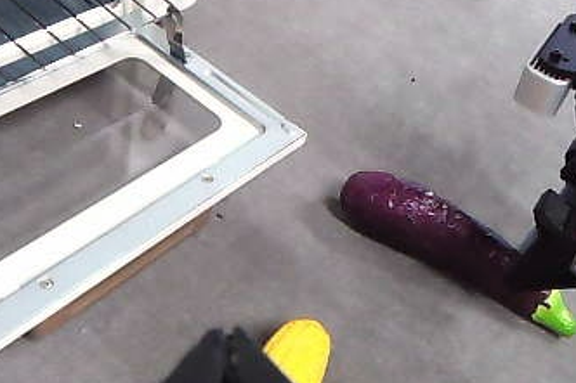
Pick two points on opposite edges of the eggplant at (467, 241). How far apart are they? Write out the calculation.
Real size ≈ 4.1 cm
Edges: (449, 277), (478, 221)
Size in the image = √((478 - 449)² + (277 - 221)²) = 63 px
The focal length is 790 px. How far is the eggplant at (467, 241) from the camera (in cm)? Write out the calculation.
Distance from the camera = focal length · real size / size in the image = 790 · 4.1 / 63 = 51.4 cm
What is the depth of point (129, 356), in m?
0.432
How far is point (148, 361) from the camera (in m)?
0.433
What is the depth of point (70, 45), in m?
0.531
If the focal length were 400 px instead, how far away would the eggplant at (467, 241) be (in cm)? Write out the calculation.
Distance from the camera = focal length · real size / size in the image = 400 · 4.1 / 63 = 26.0 cm
